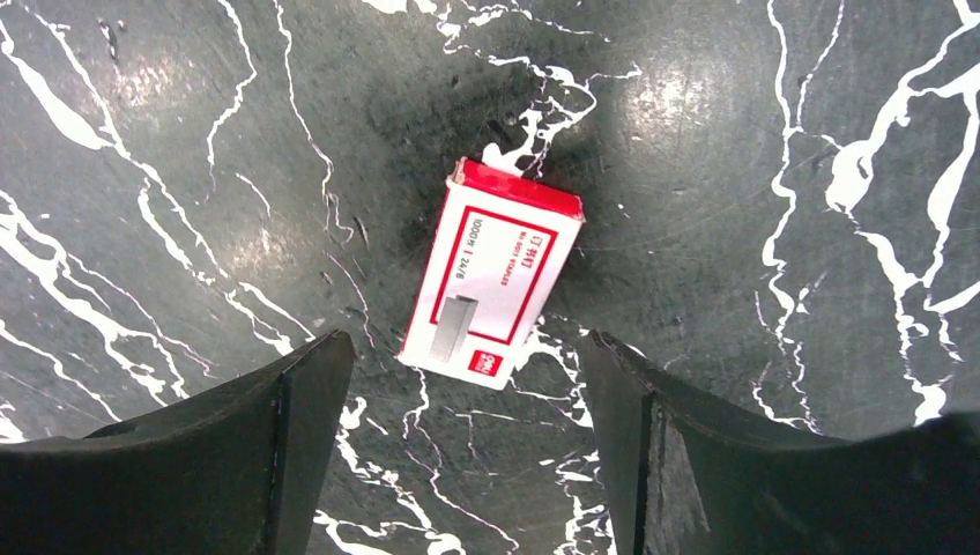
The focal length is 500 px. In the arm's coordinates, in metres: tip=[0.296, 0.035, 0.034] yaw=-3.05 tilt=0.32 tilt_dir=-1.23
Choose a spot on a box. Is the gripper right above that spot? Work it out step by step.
Box: at (512, 220)
Spot straight below the gripper: (467, 323)
Gap right in the picture ≈ 0.013 m
Gap up in the picture ≈ 0.036 m
Picture right, in the arm's axes = (cos(yaw), sin(yaw)) = (cos(-3.05), sin(-3.05)) = (-0.996, -0.091)
Picture up, in the arm's axes = (-sin(yaw), cos(yaw)) = (0.091, -0.996)
Move = gap right * picture right + gap up * picture up = 0.013 * (-0.996, -0.091) + 0.036 * (0.091, -0.996) = (-0.010, -0.037) m
Goal = tip + move = (0.296, 0.035) + (-0.010, -0.037) = (0.286, -0.002) m
Length of the move = sqrt((-0.010)^2 + (-0.037)^2) = 0.038 m
Lined up (within 0.02 m)? 0.038 >= 0.02, so no
